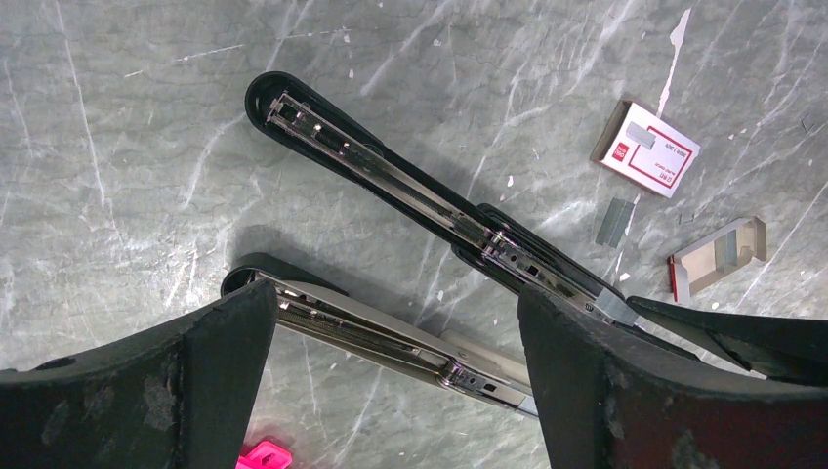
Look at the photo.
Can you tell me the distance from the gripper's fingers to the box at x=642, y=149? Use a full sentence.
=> From the fingertips, the distance to the box at x=642, y=149 comes to 199 millimetres.
